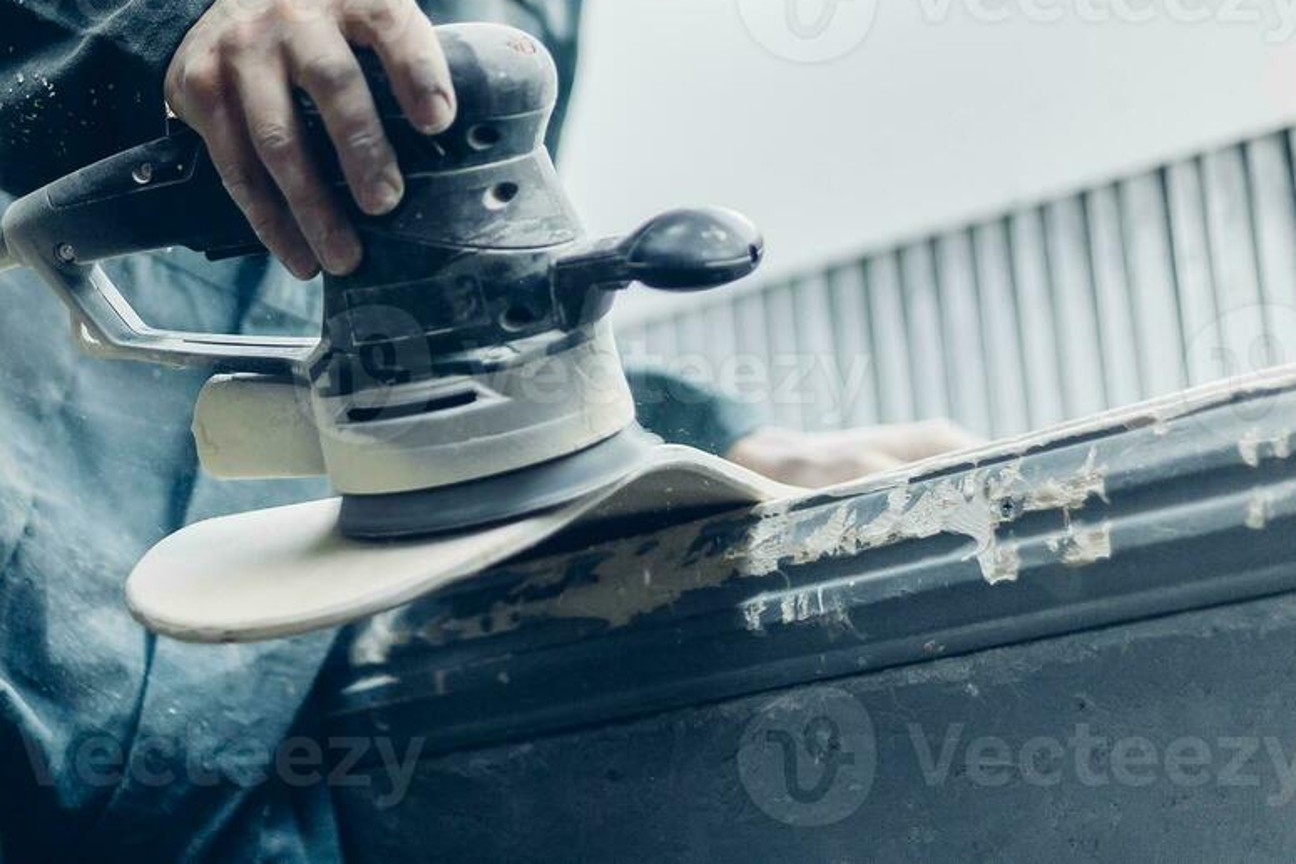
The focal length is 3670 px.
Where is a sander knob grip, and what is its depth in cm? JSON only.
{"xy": [671, 253], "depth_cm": 126.0}
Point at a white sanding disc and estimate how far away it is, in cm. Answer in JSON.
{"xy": [383, 572], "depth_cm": 128.3}
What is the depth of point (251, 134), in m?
1.282
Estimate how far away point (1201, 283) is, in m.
1.796
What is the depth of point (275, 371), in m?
1.379
